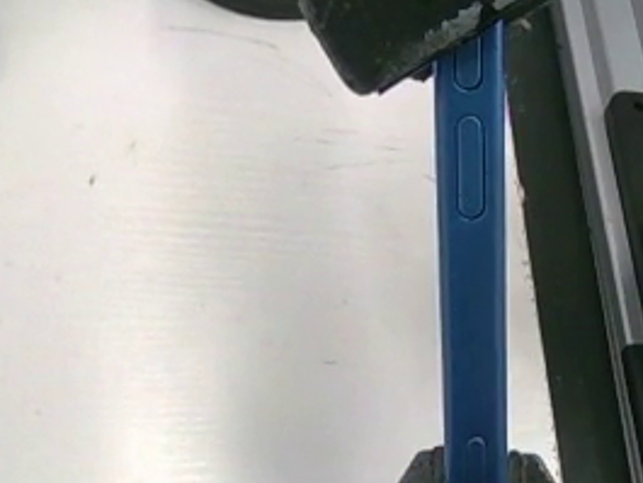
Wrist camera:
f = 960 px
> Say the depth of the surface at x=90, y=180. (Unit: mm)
~408 millimetres.
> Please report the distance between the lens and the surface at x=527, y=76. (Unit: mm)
~482 millimetres.
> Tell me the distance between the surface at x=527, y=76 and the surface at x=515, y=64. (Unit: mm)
~9 millimetres.
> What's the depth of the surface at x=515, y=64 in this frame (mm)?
~484 millimetres.
